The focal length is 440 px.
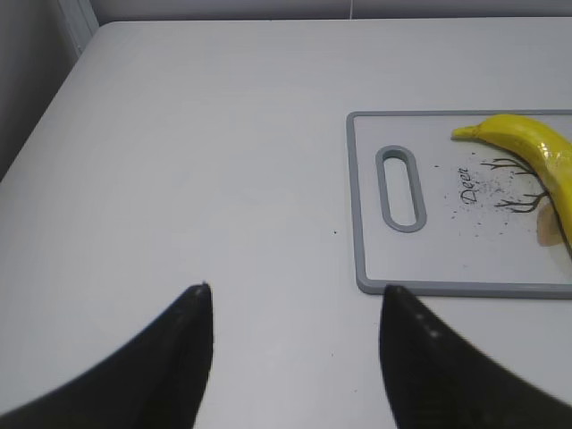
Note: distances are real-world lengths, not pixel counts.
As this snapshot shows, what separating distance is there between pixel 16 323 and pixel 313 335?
0.25m

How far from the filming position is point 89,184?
466mm

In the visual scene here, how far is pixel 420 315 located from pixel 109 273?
35.5 cm

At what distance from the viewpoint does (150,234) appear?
42.1 cm

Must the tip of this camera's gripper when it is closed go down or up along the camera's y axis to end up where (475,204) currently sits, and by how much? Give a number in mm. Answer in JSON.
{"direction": "up", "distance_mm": 30}

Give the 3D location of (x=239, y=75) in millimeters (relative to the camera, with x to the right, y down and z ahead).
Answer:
(-65, -165, 577)

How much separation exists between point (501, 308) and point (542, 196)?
0.13 m

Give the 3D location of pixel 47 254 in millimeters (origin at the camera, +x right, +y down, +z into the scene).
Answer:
(-224, 49, 412)

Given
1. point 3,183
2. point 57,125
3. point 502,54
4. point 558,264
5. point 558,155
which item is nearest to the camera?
point 558,264

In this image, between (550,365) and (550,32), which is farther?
(550,32)

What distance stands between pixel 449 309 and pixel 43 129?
1.598ft

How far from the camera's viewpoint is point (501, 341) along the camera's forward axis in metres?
0.34

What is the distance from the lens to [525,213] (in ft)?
1.34

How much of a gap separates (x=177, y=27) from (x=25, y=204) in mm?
351

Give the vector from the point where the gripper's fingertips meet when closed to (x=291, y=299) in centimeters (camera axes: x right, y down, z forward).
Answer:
(0.0, 5.1, 25.1)

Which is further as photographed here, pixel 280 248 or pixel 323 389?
pixel 280 248

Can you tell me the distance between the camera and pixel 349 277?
382mm

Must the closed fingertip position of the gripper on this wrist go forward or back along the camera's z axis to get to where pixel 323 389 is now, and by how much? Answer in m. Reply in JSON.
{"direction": "forward", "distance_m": 0.205}

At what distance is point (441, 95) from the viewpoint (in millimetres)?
531

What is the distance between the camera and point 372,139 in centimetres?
48.2

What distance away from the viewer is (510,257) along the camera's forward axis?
0.38 m

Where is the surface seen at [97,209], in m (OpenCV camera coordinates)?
(-0.192, 0.008, 0.443)

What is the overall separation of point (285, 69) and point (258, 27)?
11.4cm

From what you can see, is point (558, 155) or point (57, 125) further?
point (57, 125)

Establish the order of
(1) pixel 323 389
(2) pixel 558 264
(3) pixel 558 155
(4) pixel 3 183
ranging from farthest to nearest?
(4) pixel 3 183 > (3) pixel 558 155 > (2) pixel 558 264 > (1) pixel 323 389

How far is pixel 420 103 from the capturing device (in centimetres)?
52.3

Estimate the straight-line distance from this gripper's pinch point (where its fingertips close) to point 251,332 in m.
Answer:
0.25
